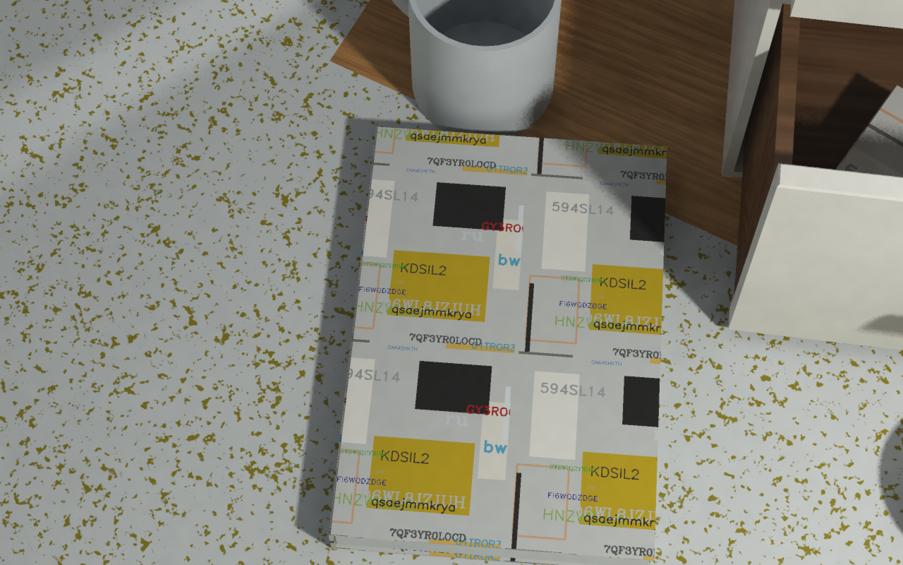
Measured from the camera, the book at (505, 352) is 85.4 cm away.
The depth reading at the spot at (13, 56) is 95.7 cm.
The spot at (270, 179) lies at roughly 92.2 cm from the camera.
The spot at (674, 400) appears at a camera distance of 86.6 cm.
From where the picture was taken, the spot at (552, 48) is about 88.9 cm away.
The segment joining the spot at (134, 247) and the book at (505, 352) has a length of 20.7 cm.
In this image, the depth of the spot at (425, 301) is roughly 86.6 cm.
